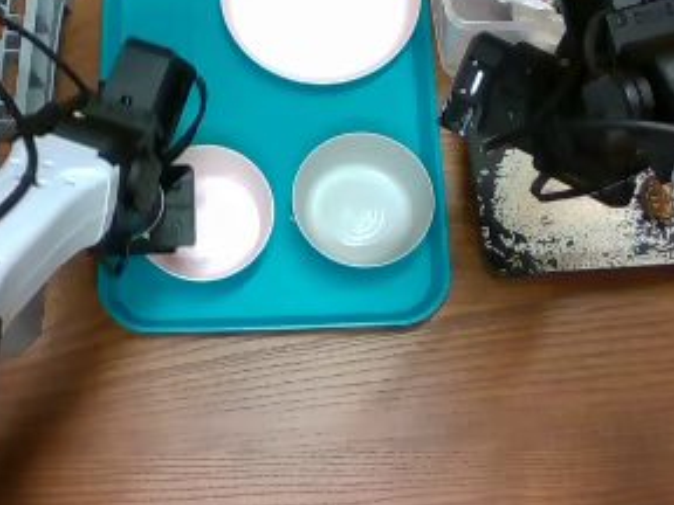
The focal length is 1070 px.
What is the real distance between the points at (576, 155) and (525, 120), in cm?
4.1
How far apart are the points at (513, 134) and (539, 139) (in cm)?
1.6
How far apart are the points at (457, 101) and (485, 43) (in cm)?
4.3
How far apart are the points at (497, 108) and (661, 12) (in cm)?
13.4
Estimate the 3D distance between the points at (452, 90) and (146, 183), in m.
0.208
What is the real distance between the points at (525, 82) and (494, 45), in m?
0.036
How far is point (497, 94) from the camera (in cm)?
67.8
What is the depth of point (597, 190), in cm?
69.4
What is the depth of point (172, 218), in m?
0.821
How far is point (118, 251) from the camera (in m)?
0.823
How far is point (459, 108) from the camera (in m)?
0.701
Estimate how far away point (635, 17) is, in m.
0.566
